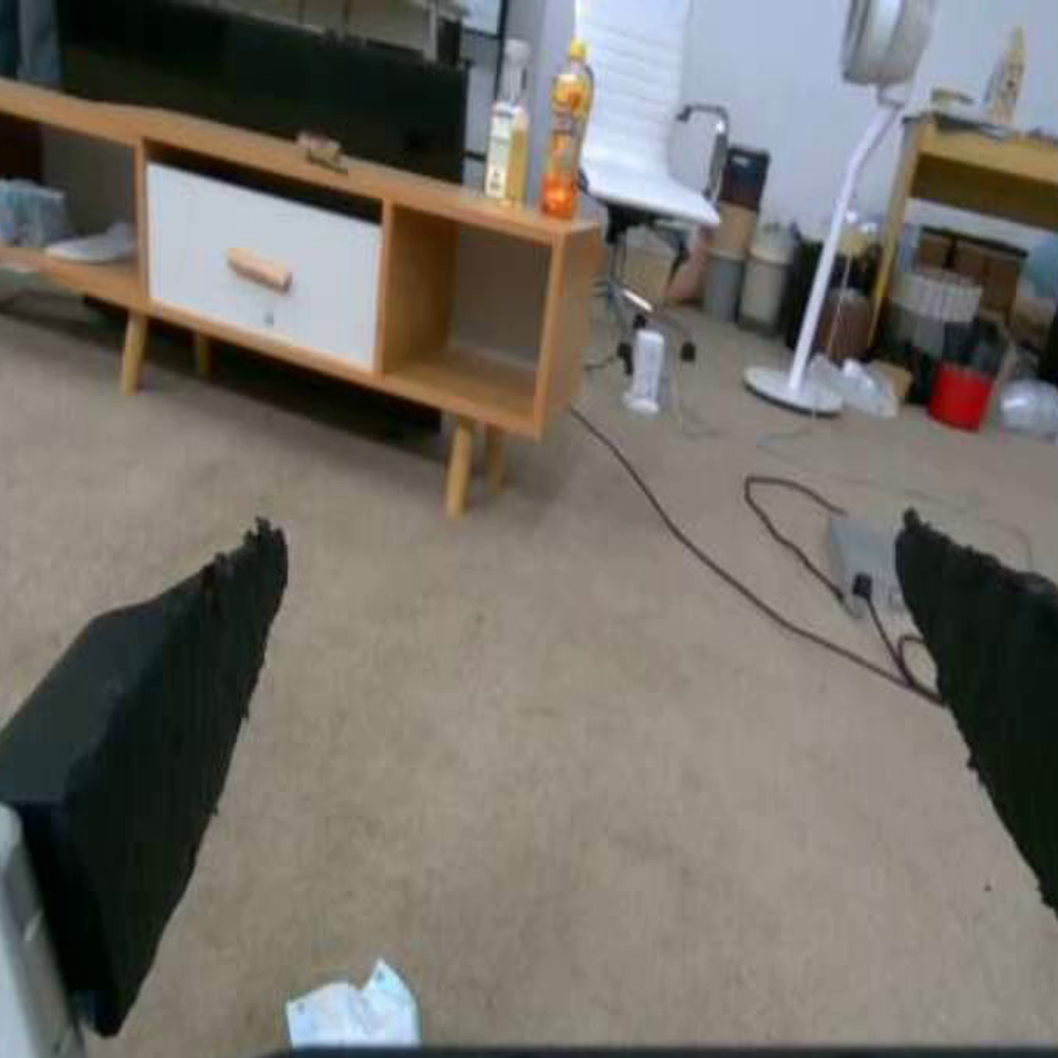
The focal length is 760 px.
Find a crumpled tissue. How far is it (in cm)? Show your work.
Position in the image: (354, 1010)
Opposite edges: (286, 1004), (416, 1002)
Size in pixels = sqrt((416 - 286)^2 + (1004 - 1002)^2) = 130 px
Actual size ≈ 9.6 cm
Distance from the camera = focal length * actual size / size in pixels = 760 * 9.6 / 130 = 56.1 cm
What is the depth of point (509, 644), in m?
1.026
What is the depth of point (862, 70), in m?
2.237
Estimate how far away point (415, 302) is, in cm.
134.7
